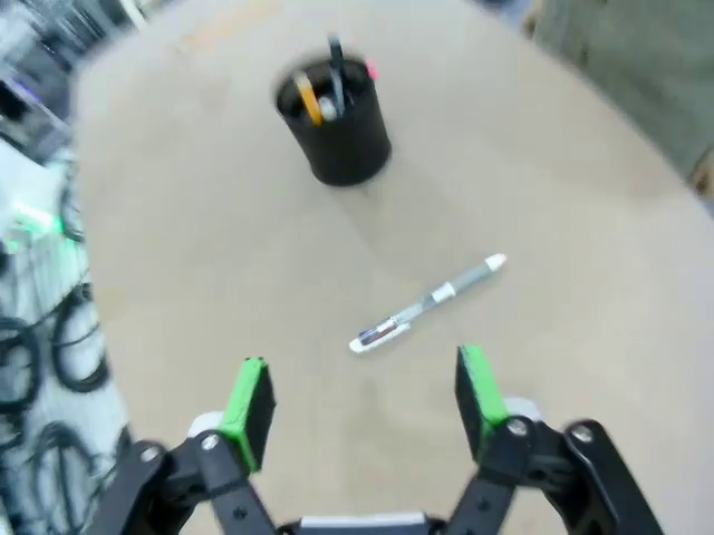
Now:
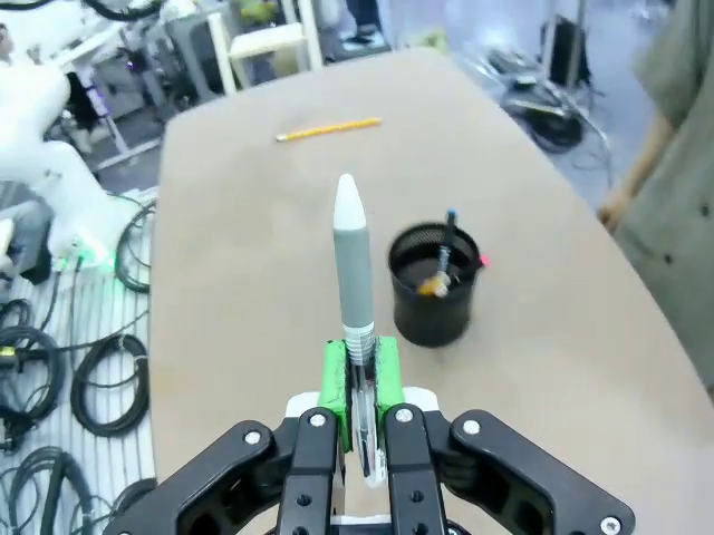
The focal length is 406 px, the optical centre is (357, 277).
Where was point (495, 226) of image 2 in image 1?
[406, 55]
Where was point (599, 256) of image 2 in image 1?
[528, 62]
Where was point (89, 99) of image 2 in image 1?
[15, 94]
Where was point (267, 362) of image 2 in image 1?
[195, 252]
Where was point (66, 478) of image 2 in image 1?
[69, 448]
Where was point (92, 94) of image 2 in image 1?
[17, 89]
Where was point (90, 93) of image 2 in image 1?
[16, 88]
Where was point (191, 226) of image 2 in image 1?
[108, 154]
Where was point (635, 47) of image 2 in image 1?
out of view
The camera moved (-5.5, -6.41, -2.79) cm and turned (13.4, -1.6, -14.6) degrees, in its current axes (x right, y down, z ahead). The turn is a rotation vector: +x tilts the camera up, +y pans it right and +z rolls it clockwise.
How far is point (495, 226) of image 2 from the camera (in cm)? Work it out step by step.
Match in image 1: (406, 55)
Lens distortion: too large to triangulate
Depth by eye ≈ 47.8 cm
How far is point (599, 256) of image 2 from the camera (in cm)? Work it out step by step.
Match in image 1: (528, 62)
Lens distortion: too large to triangulate
Depth by eye ≈ 43.4 cm
